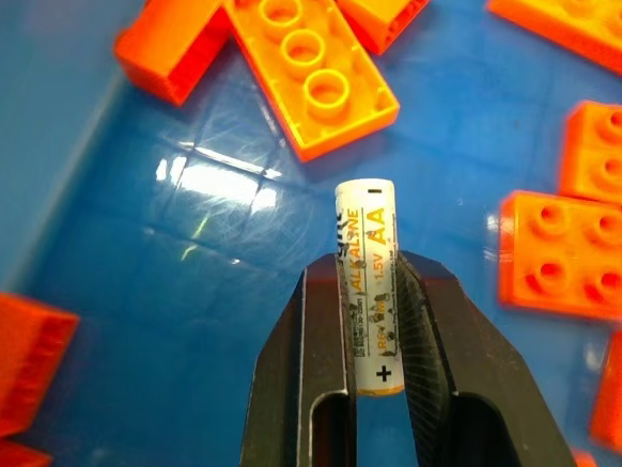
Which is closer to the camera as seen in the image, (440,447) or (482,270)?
(440,447)

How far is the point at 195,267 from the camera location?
0.391 ft

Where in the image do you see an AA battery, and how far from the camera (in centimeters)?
(370, 282), 9.5 centimeters

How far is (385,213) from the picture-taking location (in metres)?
0.098

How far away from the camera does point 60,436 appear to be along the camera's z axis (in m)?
0.103

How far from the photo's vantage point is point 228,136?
13.0 centimetres

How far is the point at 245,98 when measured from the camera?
134 mm

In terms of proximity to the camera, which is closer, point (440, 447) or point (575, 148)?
point (440, 447)

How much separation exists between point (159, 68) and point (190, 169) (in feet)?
0.097

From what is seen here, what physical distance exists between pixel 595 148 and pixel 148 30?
138mm

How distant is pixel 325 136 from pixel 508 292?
0.068 m

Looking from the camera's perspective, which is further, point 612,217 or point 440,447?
point 612,217

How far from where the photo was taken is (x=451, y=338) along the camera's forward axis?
66 millimetres

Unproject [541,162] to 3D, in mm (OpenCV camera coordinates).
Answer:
(73, -22, 135)

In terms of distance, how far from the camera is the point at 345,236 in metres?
0.100

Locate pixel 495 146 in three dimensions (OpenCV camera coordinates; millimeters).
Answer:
(59, -28, 136)

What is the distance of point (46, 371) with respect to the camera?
10.4cm

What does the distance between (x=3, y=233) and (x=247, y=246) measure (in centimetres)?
6.7
